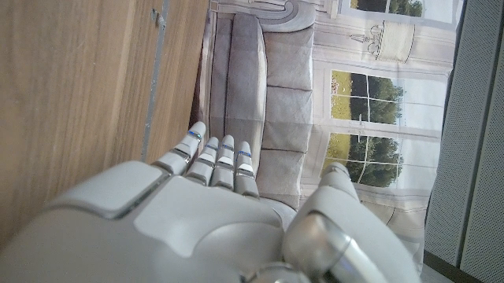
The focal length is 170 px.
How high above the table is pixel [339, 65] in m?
Its height is 0.435m.

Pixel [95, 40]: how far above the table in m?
Its height is 0.000m.

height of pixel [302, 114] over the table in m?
It's 0.331m up.

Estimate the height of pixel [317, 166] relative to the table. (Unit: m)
It's 0.426m up.

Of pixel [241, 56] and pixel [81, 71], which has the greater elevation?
Pixel [241, 56] is higher.

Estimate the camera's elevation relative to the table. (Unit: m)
It's 0.140m up.

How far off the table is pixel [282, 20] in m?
It's 0.226m up.

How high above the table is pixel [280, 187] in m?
Its height is 0.317m.

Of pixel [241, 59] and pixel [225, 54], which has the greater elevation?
It's pixel [241, 59].

